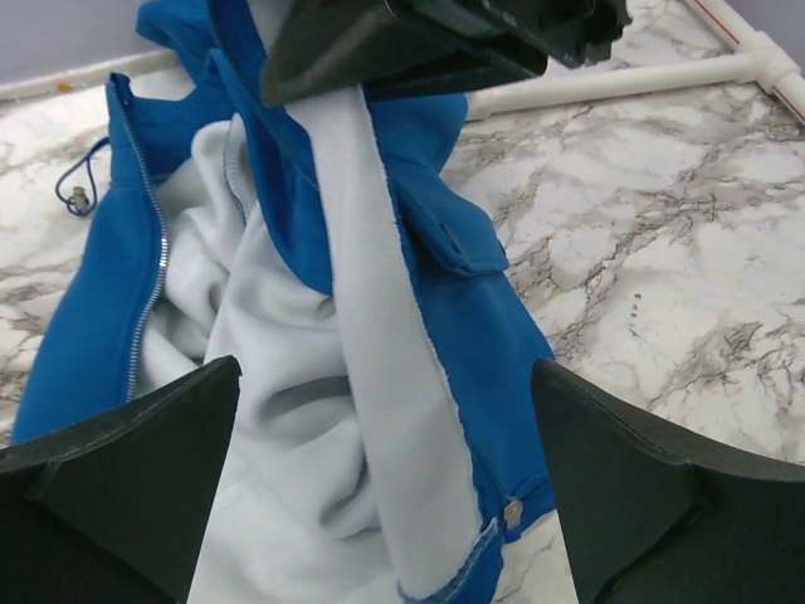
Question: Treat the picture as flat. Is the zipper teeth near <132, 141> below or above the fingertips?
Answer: In the picture, the zipper teeth near <132, 141> is above the fingertips.

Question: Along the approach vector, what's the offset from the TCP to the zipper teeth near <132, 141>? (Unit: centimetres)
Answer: Close to 20.2 centimetres.

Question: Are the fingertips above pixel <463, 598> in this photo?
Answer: Yes.

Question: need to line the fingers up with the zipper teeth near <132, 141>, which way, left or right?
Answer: From what I can see, left.

